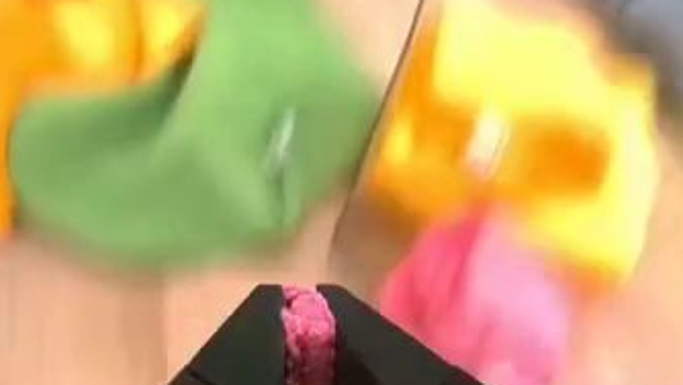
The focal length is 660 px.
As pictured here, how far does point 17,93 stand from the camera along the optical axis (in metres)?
0.379

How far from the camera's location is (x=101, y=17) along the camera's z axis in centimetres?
44.1

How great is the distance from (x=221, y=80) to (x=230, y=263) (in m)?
0.114

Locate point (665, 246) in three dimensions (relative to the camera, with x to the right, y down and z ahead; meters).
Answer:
(0.208, 0.035, 0.464)

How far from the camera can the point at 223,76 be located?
0.413 metres

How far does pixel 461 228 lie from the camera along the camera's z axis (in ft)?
1.205

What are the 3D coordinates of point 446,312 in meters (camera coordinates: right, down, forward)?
(0.050, 0.059, 0.336)

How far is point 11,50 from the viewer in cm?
39.1

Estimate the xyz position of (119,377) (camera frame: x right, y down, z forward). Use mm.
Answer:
(-116, 96, 332)

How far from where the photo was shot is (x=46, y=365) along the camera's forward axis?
326mm

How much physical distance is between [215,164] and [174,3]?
0.183m

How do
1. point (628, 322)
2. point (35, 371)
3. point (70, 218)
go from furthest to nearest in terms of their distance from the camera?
1. point (628, 322)
2. point (70, 218)
3. point (35, 371)

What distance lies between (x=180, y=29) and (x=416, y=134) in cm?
18.2

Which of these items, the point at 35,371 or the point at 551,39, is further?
the point at 551,39

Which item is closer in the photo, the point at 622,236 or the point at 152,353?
the point at 152,353

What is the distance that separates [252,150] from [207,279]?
0.081 m

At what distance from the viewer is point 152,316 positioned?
357mm

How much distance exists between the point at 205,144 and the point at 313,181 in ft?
0.238

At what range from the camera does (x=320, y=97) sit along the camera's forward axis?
437 millimetres

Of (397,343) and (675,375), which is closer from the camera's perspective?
(397,343)

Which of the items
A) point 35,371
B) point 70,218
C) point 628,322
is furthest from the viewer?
point 628,322

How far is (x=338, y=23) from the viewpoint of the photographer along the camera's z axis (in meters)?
0.550

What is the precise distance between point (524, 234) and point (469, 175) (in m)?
0.043
